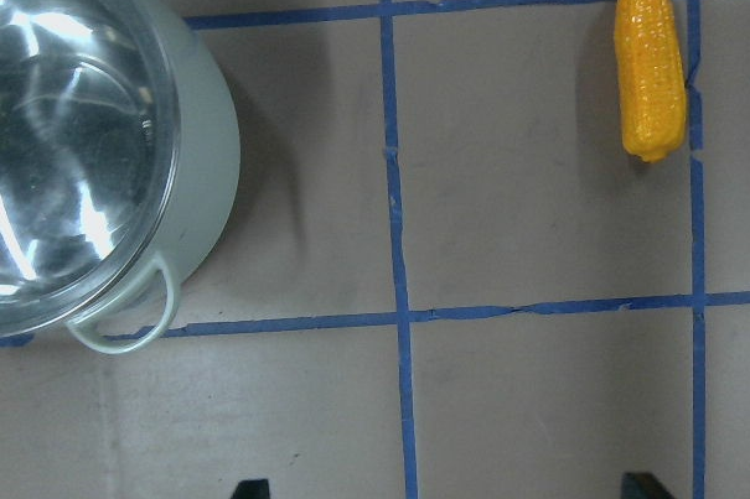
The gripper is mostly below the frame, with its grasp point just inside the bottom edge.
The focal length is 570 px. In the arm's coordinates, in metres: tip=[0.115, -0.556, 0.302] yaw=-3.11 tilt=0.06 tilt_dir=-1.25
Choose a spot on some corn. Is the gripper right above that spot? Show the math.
Corn: at (646, 35)
Where the gripper would land: (423, 342)
Error right in the image ≈ 0.160 m
Error up in the image ≈ 0.222 m
Image right, in the arm's axes = (cos(yaw), sin(yaw)) = (cos(-3.11), sin(-3.11)) = (-1.000, -0.032)
Image up, in the arm's axes = (-sin(yaw), cos(yaw)) = (0.032, -1.000)
Move = error right × image right + error up × image up = 0.160 × (-1.000, -0.032) + 0.222 × (0.032, -1.000) = (-0.153, -0.227) m
Goal = tip + move = (0.115, -0.556) + (-0.153, -0.227) = (-0.038, -0.783) m
Distance to move = √((-0.153)² + (-0.227)²) = 0.274 m
Lined up (within 0.02 m)? 0.274 ≥ 0.02, so no
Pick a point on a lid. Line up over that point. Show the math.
Lid: at (87, 83)
Where the gripper would land: (423, 342)
Error right in the image ≈ -0.231 m
Error up in the image ≈ 0.193 m
Image right, in the arm's axes = (cos(yaw), sin(yaw)) = (cos(-3.11), sin(-3.11)) = (-1.000, -0.032)
Image up, in the arm's axes = (-sin(yaw), cos(yaw)) = (0.032, -1.000)
Move = error right × image right + error up × image up = -0.231 × (-1.000, -0.032) + 0.193 × (0.032, -1.000) = (0.237, -0.186) m
Goal = tip + move = (0.115, -0.556) + (0.237, -0.186) = (0.352, -0.742) m
Distance to move = √(0.237² + (-0.186)²) = 0.301 m
Already lined up (within 0.02 m)? 0.301 ≥ 0.02, so no
